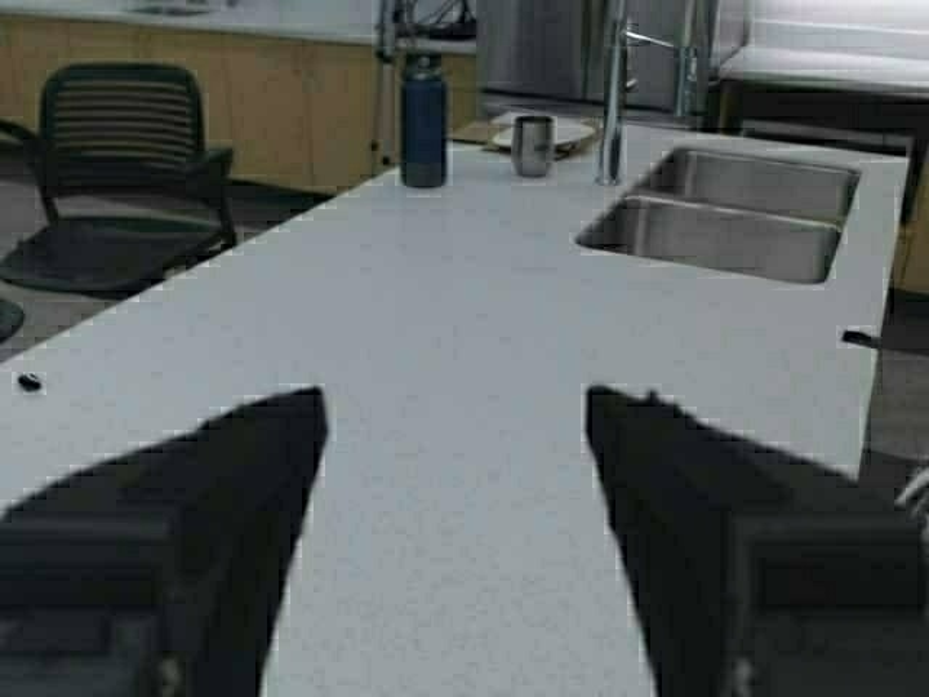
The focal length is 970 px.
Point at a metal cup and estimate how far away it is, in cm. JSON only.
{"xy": [533, 131], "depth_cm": 172.5}
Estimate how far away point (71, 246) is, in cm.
223.3
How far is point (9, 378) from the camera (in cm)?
105.0
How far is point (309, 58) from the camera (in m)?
3.75
